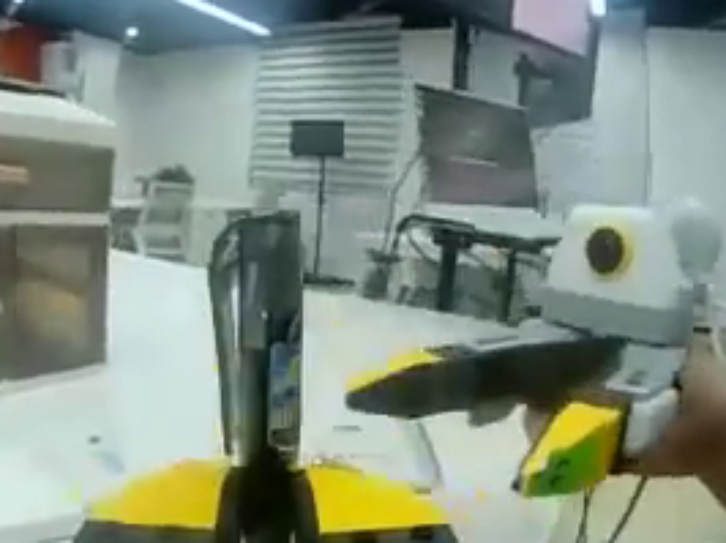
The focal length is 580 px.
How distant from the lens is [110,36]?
5435mm

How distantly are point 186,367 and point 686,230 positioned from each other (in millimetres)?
445

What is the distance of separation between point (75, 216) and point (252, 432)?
0.404m

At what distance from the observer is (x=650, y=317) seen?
0.245m

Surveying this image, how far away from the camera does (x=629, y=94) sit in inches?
175.46

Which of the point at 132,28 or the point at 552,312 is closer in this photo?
the point at 552,312

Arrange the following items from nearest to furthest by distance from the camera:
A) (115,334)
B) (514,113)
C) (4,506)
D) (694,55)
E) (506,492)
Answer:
(4,506) → (506,492) → (115,334) → (514,113) → (694,55)

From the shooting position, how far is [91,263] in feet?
1.497

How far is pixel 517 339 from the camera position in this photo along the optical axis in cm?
27.0

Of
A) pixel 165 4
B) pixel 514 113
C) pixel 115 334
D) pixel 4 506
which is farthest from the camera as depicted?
pixel 165 4

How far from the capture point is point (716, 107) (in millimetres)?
4111

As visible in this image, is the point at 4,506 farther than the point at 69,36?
No

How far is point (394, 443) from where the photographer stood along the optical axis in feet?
1.311

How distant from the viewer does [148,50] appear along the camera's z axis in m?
5.693

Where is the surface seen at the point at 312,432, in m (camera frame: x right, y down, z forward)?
(-0.034, 0.118, 0.409)

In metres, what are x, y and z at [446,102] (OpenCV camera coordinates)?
(0.160, -0.308, 1.032)

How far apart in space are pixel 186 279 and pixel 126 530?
93.9cm

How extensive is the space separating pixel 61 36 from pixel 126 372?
576.1cm

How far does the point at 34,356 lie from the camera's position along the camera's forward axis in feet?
1.351

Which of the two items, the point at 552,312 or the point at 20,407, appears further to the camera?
the point at 20,407

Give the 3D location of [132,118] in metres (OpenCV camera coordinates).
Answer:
(-2.516, -1.650, 5.792)

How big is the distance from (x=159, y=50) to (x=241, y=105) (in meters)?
1.239

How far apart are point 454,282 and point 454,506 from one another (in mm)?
817
